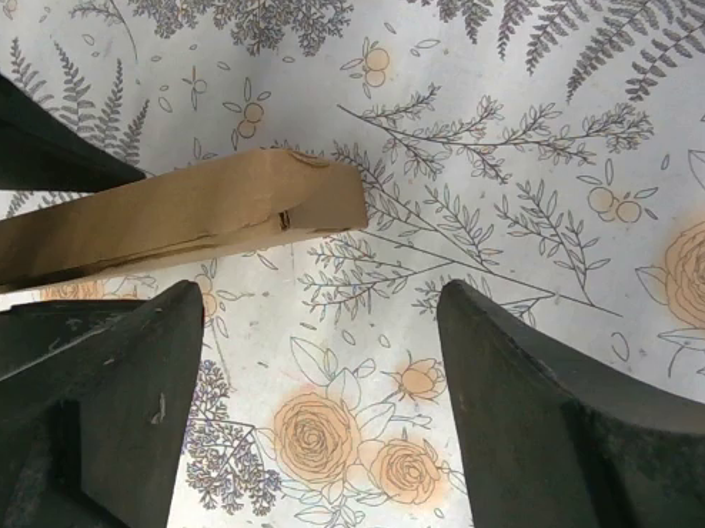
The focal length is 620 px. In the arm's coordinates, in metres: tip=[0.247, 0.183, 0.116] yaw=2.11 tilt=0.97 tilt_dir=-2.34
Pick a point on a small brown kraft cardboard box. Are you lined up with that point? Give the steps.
Small brown kraft cardboard box: at (264, 197)
Where the gripper would land if it went straight down: (421, 273)
Error right in the image ≈ -0.025 m
Error up in the image ≈ 0.026 m
Image right, in the arm's axes = (cos(yaw), sin(yaw)) = (cos(2.11), sin(2.11)) = (-0.513, 0.858)
Image up, in the arm's axes = (-sin(yaw), cos(yaw)) = (-0.858, -0.513)
Move = error right × image right + error up × image up = -0.025 × (-0.513, 0.858) + 0.026 × (-0.858, -0.513) = (-0.009, -0.035) m
Target = tip + move = (0.247, 0.183) + (-0.009, -0.035) = (0.238, 0.148) m
Distance to move = √((-0.009)² + (-0.035)²) = 0.036 m
Lined up (within 0.02 m)? 0.036 ≥ 0.02, so no
